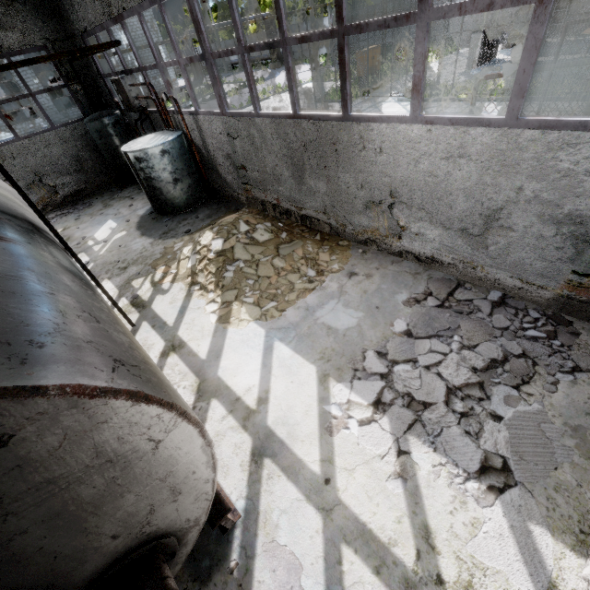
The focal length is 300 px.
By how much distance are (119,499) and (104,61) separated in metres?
22.4

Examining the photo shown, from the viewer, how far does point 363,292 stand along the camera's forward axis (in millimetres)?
5797

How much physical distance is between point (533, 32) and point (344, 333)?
4378 millimetres

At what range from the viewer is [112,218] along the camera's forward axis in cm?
1099

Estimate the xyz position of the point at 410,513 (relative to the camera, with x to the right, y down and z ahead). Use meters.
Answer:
(1.26, 2.39, 3.22)

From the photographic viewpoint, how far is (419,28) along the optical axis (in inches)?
152

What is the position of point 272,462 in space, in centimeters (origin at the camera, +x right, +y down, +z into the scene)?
(-29, 218, 385)

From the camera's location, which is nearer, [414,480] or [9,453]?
[9,453]

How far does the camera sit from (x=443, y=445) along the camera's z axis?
11.9ft

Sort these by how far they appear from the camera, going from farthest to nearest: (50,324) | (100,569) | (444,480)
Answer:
(444,480), (100,569), (50,324)

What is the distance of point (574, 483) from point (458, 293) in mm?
2985

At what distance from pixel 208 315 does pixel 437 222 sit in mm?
4736

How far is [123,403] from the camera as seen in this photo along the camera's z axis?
1776 millimetres

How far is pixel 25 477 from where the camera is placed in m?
1.53

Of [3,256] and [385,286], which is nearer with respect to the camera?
[3,256]

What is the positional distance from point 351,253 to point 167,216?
22.6 feet

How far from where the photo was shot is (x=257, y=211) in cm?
916

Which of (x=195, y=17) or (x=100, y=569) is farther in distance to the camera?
(x=195, y=17)

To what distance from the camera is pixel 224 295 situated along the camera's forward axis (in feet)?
20.7

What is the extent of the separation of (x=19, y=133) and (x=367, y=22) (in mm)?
37263

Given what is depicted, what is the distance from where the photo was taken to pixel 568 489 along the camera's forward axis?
10.3ft

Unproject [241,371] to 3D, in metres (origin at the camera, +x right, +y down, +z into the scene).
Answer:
(-0.91, 1.28, 4.98)

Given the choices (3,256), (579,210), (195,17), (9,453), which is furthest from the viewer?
(195,17)
